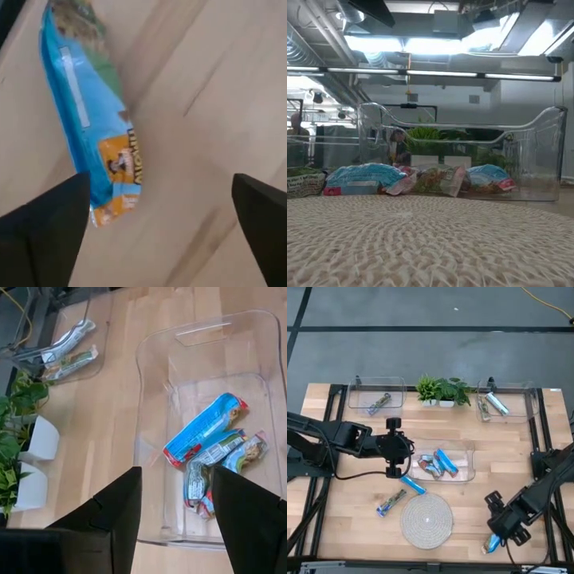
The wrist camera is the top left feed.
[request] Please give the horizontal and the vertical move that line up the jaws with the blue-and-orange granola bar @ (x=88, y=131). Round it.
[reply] 4 centimeters to the left, then 1 centimeter up
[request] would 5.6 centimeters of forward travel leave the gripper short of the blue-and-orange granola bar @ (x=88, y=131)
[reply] Nope
